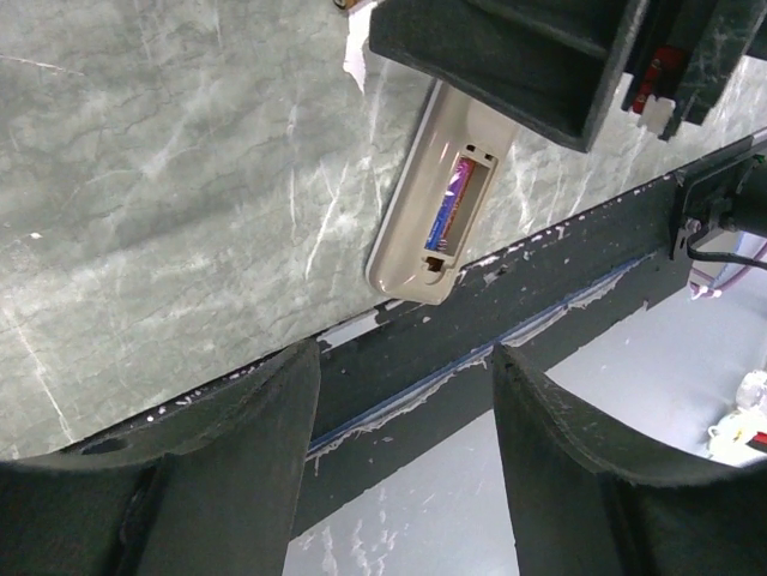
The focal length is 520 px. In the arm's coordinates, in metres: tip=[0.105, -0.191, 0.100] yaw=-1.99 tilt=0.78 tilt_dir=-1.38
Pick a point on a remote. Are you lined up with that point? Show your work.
Remote: pixel (436, 193)
Spot straight below the gripper: (269, 253)
Error right in the image ≈ 0.070 m
Error up in the image ≈ 0.018 m
Image right, in the arm's axes = (cos(yaw), sin(yaw)) = (cos(-1.99), sin(-1.99)) = (-0.407, -0.913)
Image up, in the arm's axes = (-sin(yaw), cos(yaw)) = (0.913, -0.407)
Move = error right × image right + error up × image up = 0.070 × (-0.407, -0.913) + 0.018 × (0.913, -0.407) = (-0.012, -0.071) m
New position = tip + move = (0.105, -0.191) + (-0.012, -0.071) = (0.093, -0.262) m
Length of the move = √((-0.012)² + (-0.071)²) = 0.072 m
Lined up (within 0.02 m)? 0.072 ≥ 0.02, so no
